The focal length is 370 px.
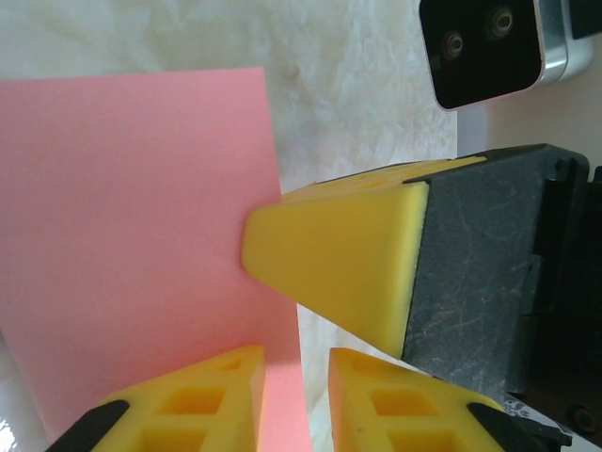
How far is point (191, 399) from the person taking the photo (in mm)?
71

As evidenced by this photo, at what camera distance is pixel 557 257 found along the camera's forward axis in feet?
0.259

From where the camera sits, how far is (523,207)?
0.239ft

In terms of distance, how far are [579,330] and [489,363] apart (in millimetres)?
22

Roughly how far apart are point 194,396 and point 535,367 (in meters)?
0.075

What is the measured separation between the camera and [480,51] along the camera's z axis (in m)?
0.103

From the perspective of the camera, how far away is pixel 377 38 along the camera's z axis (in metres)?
0.275

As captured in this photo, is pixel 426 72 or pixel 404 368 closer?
pixel 404 368

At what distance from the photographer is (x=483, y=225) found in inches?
2.66

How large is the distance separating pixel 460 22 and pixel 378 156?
188 mm

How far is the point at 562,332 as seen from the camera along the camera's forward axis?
8.0 centimetres

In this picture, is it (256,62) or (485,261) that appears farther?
(256,62)

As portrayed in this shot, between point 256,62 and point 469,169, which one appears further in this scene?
point 256,62

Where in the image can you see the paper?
(132,235)

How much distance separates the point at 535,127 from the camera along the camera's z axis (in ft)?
0.368

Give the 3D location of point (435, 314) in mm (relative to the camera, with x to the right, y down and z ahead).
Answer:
(25, 15, 65)

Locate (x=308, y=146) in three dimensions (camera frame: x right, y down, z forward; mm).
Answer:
(8, -47, 210)
